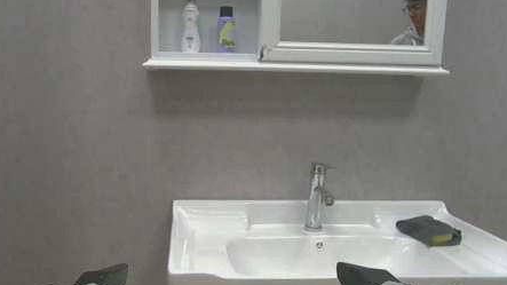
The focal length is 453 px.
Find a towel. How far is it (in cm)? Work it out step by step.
Pixel: (429, 229)
Opposite edges: (403, 219), (459, 244)
Apparent size = √((459 − 403)² + (244 − 219)²) = 61 px
Physical size ≈ 14.5 cm
Distance = focal length × physical size ÷ apparent size = 453 × 14.5 ÷ 61 = 107.7 cm
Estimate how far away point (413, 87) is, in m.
1.20
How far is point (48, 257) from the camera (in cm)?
120.1
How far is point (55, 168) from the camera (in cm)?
116.5
